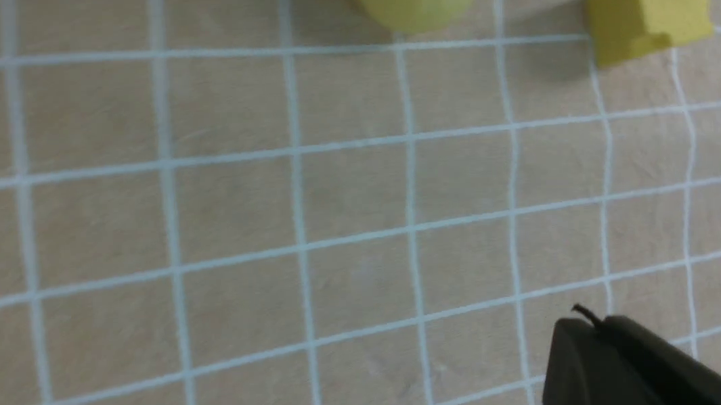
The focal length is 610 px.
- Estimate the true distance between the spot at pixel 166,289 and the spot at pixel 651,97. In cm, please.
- roughly 24.5 centimetres
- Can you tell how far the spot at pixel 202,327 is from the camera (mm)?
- roughly 233 millimetres
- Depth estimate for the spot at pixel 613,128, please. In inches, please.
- roughly 11.7 inches
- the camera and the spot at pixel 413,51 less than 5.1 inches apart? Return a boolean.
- false
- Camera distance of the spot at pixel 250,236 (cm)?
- roughly 23.9 centimetres
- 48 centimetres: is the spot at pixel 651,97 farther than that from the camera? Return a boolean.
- false
